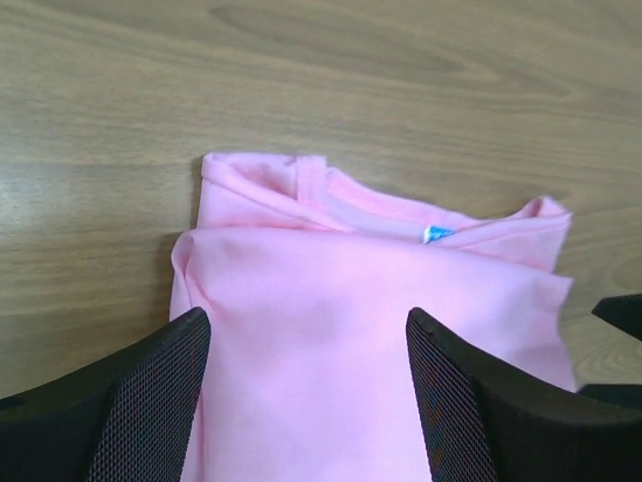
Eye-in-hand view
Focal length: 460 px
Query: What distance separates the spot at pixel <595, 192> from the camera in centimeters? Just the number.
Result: 35.0
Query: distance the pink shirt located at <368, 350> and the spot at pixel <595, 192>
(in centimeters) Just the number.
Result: 24.7
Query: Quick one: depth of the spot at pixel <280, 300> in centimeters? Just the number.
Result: 19.9
